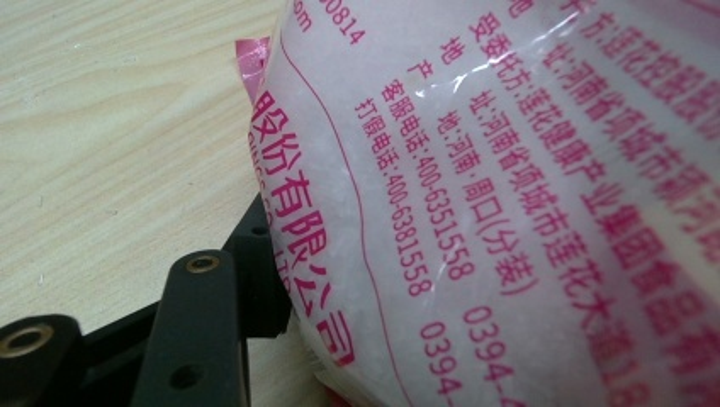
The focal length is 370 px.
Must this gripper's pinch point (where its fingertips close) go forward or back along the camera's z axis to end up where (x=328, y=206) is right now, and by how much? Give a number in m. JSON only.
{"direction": "back", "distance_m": 0.040}

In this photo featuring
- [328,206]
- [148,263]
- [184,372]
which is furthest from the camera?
[148,263]

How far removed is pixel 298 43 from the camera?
0.256 feet

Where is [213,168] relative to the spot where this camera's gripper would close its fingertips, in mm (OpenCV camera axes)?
(-59, -14, 12)

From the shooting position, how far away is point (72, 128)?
131mm

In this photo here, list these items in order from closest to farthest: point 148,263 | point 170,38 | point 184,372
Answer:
1. point 184,372
2. point 148,263
3. point 170,38

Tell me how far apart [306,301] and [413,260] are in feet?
0.078

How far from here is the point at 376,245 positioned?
6.5 centimetres

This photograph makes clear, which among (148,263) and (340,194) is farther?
(148,263)

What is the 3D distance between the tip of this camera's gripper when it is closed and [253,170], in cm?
4.8

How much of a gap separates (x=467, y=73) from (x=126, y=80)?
0.448 ft

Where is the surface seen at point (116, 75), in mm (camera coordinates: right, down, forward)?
(-96, -50, 143)

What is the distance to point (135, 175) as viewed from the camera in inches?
4.79

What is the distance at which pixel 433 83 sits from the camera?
0.219ft

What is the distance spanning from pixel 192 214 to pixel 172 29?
9.3 cm

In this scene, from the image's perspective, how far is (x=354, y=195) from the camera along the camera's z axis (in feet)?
0.229

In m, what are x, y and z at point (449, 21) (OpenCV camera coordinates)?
(0.016, -0.033, 0.066)

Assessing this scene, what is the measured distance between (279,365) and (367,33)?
8.2 centimetres

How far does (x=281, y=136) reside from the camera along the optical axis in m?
0.079

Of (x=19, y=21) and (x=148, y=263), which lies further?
(x=19, y=21)

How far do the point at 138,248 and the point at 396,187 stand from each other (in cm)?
8.6

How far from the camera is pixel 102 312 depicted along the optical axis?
10.0 cm

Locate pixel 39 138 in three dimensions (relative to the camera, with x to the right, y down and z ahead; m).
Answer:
(-0.113, -0.023, 0.128)

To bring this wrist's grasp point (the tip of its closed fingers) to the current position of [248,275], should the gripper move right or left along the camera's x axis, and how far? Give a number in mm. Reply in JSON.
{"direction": "left", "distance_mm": 34}

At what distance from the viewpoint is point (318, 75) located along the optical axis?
7.5 cm

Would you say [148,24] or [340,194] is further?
[148,24]

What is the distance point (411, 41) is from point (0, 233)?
0.434 ft
